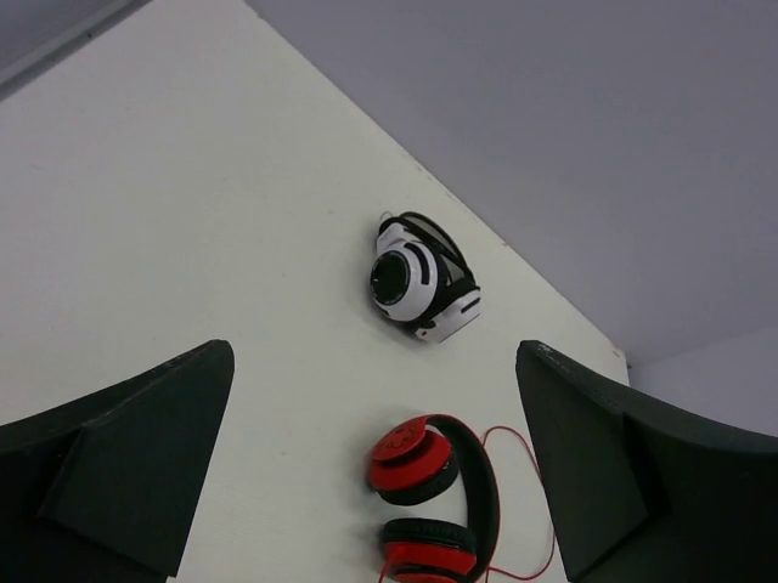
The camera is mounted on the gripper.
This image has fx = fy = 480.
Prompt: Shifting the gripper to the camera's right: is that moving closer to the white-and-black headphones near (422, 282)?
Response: yes

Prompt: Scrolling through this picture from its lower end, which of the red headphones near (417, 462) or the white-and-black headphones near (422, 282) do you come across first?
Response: the red headphones

